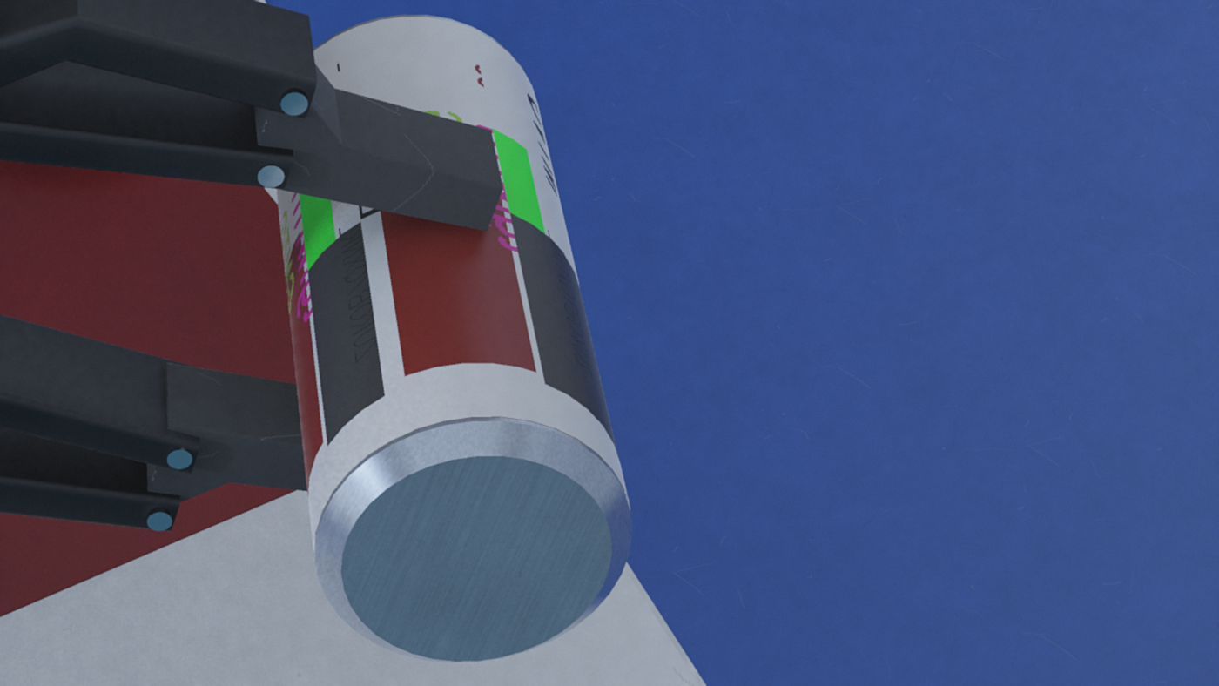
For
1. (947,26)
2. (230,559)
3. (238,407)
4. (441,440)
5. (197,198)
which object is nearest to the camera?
(441,440)

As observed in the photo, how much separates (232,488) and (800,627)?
0.918m

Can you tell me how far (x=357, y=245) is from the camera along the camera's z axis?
0.541m

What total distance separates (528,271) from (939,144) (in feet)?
4.307

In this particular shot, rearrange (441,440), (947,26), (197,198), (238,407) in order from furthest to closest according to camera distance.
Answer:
(947,26) → (197,198) → (238,407) → (441,440)

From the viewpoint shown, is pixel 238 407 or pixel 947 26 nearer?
pixel 238 407

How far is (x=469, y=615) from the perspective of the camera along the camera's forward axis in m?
0.515

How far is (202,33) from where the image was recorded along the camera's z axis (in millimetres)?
511

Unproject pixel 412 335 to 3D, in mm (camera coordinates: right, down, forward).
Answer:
(-33, -1, 515)

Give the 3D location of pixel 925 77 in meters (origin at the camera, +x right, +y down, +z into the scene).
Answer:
(0.192, -0.161, 1.872)

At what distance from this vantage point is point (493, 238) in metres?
0.538

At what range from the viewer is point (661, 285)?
1.738 m

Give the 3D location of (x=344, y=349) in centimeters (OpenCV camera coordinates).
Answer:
(-4.5, 0.1, 52.2)

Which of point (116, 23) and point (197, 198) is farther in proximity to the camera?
point (197, 198)

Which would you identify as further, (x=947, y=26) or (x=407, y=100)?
(x=947, y=26)

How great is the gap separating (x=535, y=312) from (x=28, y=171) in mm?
251

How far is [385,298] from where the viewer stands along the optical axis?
0.525 meters

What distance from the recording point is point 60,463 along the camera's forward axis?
56.3 centimetres

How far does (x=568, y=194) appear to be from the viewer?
1793 mm

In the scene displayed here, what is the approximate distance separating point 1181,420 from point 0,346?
1190 millimetres

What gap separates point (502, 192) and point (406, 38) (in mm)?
51

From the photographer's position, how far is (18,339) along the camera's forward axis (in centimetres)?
55.7

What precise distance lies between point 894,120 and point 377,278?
1.335m
